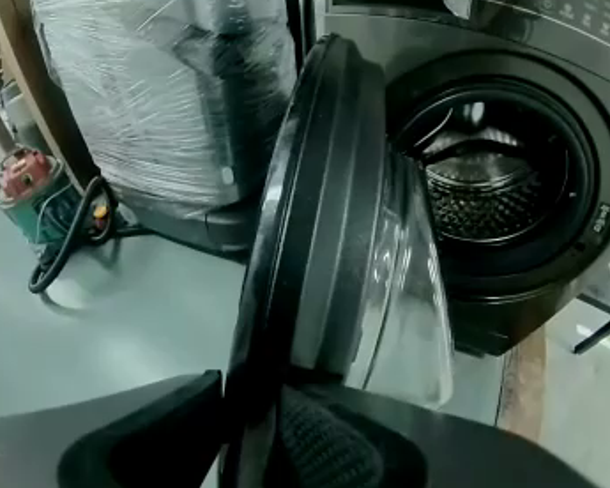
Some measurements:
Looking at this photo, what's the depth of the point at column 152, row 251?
93.3 centimeters

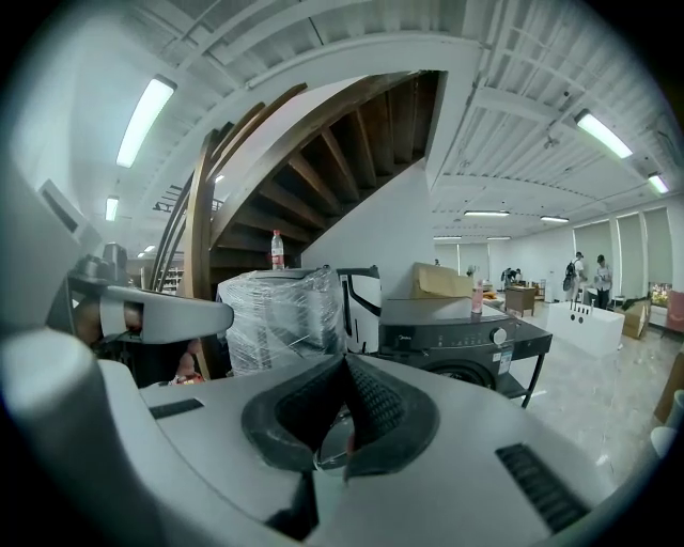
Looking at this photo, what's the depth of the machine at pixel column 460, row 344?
51.7 centimeters

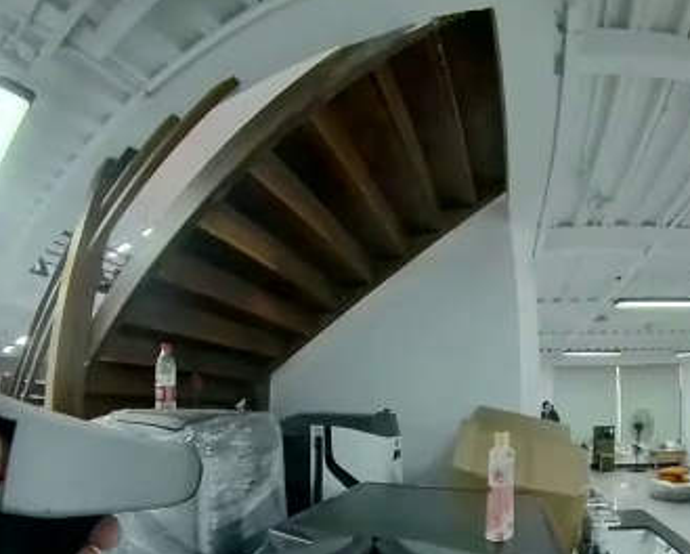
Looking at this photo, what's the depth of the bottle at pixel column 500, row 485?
45.5 centimeters

